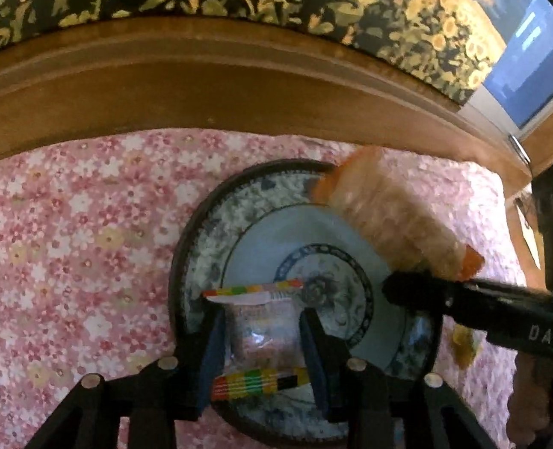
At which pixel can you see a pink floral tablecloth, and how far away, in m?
[57, 263], 0.096 m

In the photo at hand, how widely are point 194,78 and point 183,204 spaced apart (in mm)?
69

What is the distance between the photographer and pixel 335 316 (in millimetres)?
144

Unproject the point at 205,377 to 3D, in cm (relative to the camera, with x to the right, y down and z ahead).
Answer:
(-2.1, 4.7, 6.9)

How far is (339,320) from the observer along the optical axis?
5.64 inches

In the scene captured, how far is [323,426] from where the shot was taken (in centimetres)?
10.5

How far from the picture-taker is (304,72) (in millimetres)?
135

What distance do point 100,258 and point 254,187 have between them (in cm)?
9.5

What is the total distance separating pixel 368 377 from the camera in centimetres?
6.3

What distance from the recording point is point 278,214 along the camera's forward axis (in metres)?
0.16

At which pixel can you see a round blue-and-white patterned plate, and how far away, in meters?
(202, 228), 0.130 meters

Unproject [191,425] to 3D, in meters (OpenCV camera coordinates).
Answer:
(-0.038, 0.093, 0.090)

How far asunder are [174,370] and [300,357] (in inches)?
2.37

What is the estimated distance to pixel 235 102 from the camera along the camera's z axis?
0.458 feet

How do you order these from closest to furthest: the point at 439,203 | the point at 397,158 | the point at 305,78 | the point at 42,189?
the point at 42,189 < the point at 305,78 < the point at 397,158 < the point at 439,203

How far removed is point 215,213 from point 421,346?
0.16m

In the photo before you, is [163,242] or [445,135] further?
[445,135]

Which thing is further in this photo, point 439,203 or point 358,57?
point 439,203

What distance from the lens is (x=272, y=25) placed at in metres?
0.14
